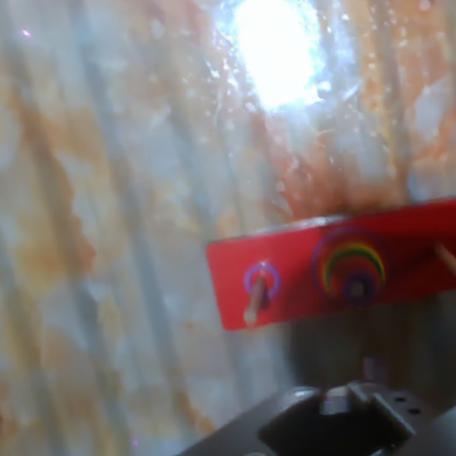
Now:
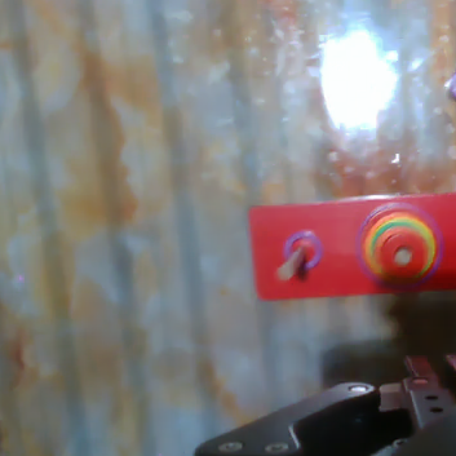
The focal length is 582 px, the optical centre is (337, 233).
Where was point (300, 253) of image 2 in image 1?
[261, 286]
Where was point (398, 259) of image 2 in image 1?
[353, 288]
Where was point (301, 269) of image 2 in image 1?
[263, 300]
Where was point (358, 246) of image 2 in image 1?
[313, 270]
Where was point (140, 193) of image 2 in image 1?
[95, 240]
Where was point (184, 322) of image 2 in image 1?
[155, 357]
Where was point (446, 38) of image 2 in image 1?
[373, 65]
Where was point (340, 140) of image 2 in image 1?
[285, 169]
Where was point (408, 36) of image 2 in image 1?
[338, 67]
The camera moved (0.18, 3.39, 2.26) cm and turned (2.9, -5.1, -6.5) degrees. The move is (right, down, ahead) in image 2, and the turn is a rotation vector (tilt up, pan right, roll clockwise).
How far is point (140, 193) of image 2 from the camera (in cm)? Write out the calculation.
In image 1: (95, 240)
Lens distortion: small
With the camera's turn undone = (95, 240) rotated by (-2.9, 5.1, 6.5) degrees = (153, 245)
Shift in y = 245 - 193 = 52 px
Pixels from centre = 245 - 233 = 12 px
Depth = (focal length * move down - pixels from centre * move ahead) / shift = (582 * 3.39 - 12 * 2.26) / 52 = (1972.98 - 27.12) / 52 = 1945.86 / 52 = 37.4 cm
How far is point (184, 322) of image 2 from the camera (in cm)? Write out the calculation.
In image 1: (155, 357)
Lens distortion: small
With the camera's turn undone = (155, 357) rotated by (-2.9, 5.1, 6.5) degrees = (194, 366)
Shift in y = 366 - 322 = 44 px
Pixels from centre = 366 - 233 = 133 px
Depth = (focal length * move down - pixels from centre * move ahead) / shift = (582 * 3.39 - 133 * 2.26) / 44 = (1972.98 - 300.58) / 44 = 1672.4 / 44 = 38.0 cm
